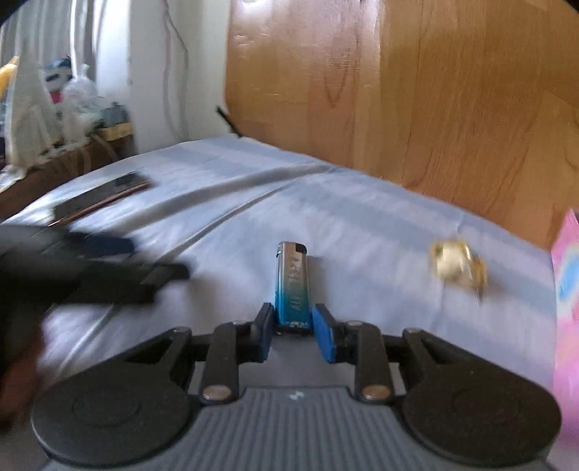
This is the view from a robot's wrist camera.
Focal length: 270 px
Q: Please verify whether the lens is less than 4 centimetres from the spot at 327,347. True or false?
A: False.
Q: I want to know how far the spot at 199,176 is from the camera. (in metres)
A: 0.361 metres.
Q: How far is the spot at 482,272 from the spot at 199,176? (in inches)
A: 14.3 inches.
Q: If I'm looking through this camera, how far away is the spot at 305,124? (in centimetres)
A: 43.4 centimetres.
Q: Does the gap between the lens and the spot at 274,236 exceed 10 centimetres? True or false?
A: True.
